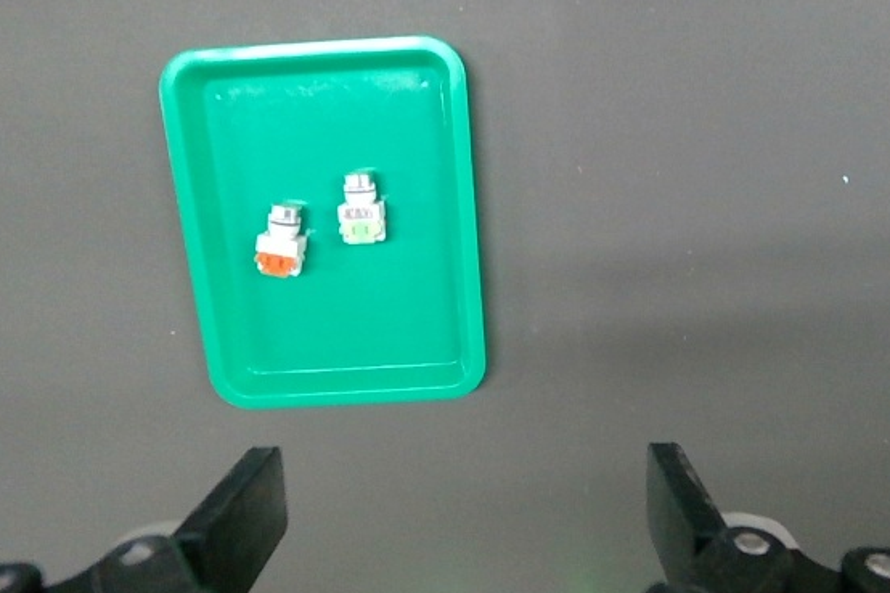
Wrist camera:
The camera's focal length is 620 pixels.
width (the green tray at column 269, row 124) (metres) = 0.26
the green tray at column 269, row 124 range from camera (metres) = 0.56
